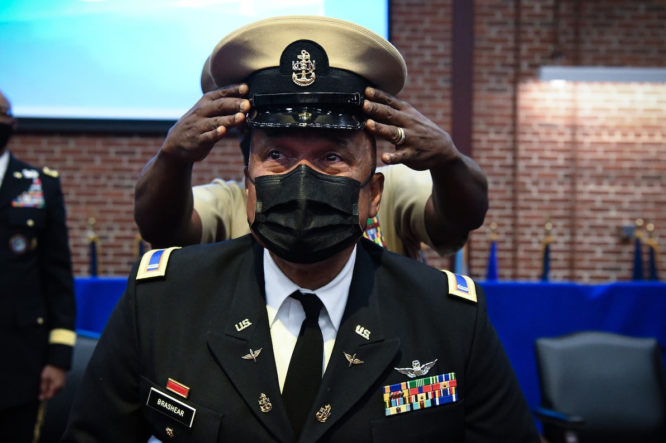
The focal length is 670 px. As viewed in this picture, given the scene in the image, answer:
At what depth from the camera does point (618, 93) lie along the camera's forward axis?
660 cm

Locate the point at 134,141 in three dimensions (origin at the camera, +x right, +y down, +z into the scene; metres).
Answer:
(-1.80, -0.73, 6.02)

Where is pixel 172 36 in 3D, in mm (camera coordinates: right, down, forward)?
(-1322, -1530, 5467)

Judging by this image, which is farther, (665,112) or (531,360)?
(665,112)

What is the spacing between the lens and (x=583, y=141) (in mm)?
6556

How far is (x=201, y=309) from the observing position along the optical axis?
1289mm

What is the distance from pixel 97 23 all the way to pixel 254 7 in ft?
4.33

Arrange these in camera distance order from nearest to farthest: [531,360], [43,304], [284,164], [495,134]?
[284,164] → [43,304] → [531,360] → [495,134]

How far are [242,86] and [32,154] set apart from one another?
5.41 m

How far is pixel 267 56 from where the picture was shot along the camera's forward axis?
1.24 meters

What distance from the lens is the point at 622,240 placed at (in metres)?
6.56

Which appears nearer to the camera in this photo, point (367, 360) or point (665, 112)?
point (367, 360)

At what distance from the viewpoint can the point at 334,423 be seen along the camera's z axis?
1179 mm

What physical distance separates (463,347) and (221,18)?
4.67m

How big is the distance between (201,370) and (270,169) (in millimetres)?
392

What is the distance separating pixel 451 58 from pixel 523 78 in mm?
744

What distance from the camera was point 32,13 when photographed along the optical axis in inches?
213

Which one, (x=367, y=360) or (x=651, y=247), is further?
(x=651, y=247)

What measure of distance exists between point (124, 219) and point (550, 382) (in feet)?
13.6

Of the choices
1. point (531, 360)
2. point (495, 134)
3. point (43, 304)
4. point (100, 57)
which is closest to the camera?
point (43, 304)

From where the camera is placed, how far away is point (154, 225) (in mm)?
1480

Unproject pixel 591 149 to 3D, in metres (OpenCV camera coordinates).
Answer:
(2.52, -0.70, 6.57)

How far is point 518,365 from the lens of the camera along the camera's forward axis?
393 cm
